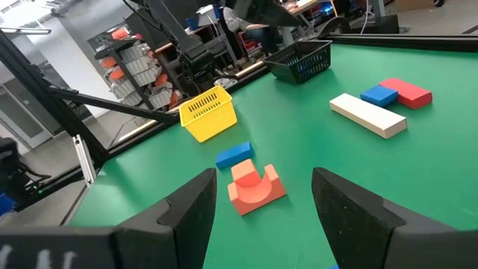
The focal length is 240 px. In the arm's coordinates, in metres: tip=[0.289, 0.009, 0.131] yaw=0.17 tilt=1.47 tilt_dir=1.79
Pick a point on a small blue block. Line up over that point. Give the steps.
Small blue block: at (240, 153)
Going straight down, the gripper lands: below the image
Gap right in the image ~ -0.071 m
Gap up in the image ~ 0.237 m
Image right, in the arm's axes = (cos(yaw), sin(yaw)) = (cos(0.17), sin(0.17)) = (0.986, 0.169)
Image up, in the arm's axes = (-sin(yaw), cos(yaw)) = (-0.169, 0.986)
Move = gap right * image right + gap up * image up = -0.071 * (0.986, 0.169) + 0.237 * (-0.169, 0.986) = (-0.110, 0.222) m
Target = tip + move = (0.289, 0.009) + (-0.110, 0.222) = (0.179, 0.231) m
Length of the move = sqrt((-0.110)**2 + 0.222**2) = 0.248 m
Lined up before moving (within 0.02 m)? 0.248 >= 0.02, so no
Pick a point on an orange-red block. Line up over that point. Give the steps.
Orange-red block: at (255, 191)
Going straight down, the gripper lands: below the image
Gap right in the image ~ -0.051 m
Gap up in the image ~ 0.140 m
Image right, in the arm's axes = (cos(yaw), sin(yaw)) = (cos(0.17), sin(0.17)) = (0.986, 0.169)
Image up, in the arm's axes = (-sin(yaw), cos(yaw)) = (-0.169, 0.986)
Move = gap right * image right + gap up * image up = -0.051 * (0.986, 0.169) + 0.140 * (-0.169, 0.986) = (-0.074, 0.129) m
Target = tip + move = (0.289, 0.009) + (-0.074, 0.129) = (0.215, 0.138) m
Length of the move = sqrt((-0.074)**2 + 0.129**2) = 0.149 m
Lined up before moving (within 0.02 m)? 0.149 >= 0.02, so no
